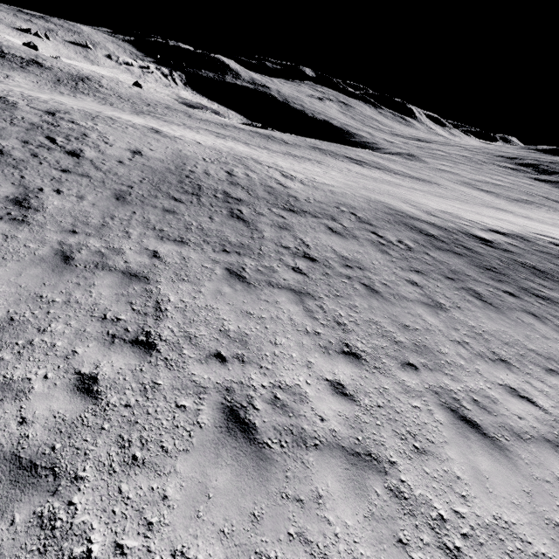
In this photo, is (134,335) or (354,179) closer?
(134,335)

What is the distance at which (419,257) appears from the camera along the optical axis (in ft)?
37.6

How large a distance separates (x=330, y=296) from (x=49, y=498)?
6.39 m

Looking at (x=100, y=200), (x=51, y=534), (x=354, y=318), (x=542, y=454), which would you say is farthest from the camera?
(x=100, y=200)

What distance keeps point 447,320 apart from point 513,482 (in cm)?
435

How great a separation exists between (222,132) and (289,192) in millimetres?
35236

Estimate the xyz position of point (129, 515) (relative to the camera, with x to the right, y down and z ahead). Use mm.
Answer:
(-1631, 2572, 3043)

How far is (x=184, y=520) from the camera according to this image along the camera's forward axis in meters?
3.11

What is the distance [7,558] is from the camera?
2607mm

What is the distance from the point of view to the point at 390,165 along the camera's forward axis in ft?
180

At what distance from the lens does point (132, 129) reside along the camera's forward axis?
1938 centimetres

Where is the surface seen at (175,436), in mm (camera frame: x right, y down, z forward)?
(-1422, 2154, 3840)

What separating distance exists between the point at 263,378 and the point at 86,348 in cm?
305

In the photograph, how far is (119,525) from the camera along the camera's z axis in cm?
296

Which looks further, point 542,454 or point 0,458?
point 542,454

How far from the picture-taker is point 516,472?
4.45 meters

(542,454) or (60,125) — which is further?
(60,125)

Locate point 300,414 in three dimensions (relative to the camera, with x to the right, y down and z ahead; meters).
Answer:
(0.35, 2.18, 4.52)

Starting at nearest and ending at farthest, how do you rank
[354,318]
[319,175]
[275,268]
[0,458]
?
1. [0,458]
2. [354,318]
3. [275,268]
4. [319,175]

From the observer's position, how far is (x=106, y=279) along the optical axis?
20.7 feet

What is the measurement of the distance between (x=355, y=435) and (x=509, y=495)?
2.32 meters

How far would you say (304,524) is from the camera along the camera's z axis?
10.8 ft

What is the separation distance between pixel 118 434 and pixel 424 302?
27.1ft
